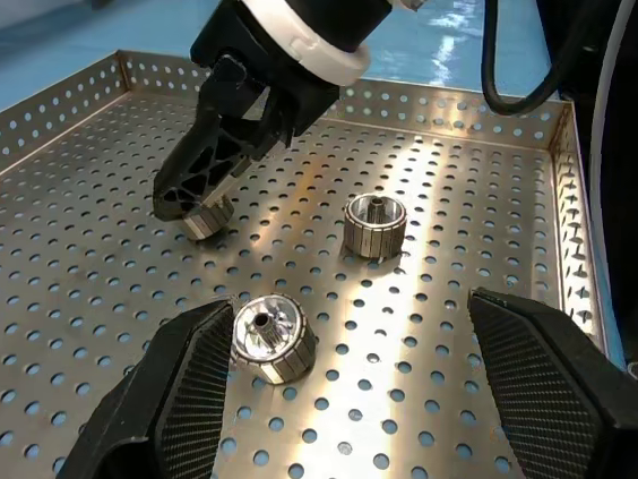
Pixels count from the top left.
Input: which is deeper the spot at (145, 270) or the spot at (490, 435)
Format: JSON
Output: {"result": "spot at (145, 270)"}
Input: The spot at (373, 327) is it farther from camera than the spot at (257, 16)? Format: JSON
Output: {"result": true}
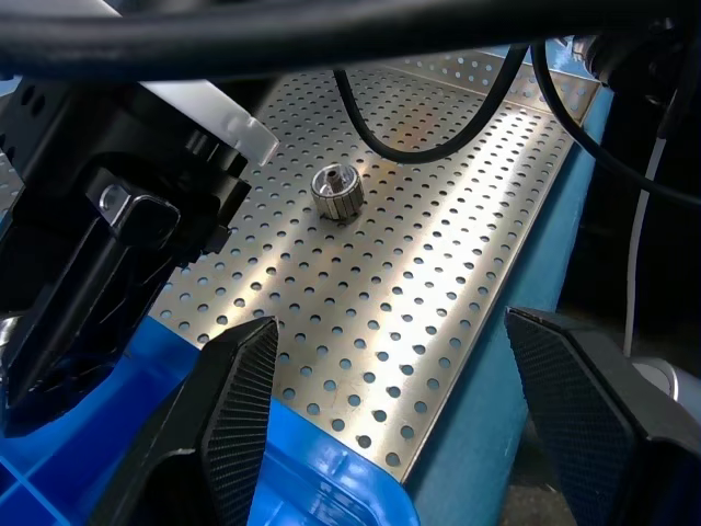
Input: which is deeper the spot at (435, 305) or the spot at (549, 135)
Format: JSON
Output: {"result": "spot at (549, 135)"}
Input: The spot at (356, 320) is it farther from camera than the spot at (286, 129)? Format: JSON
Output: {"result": false}
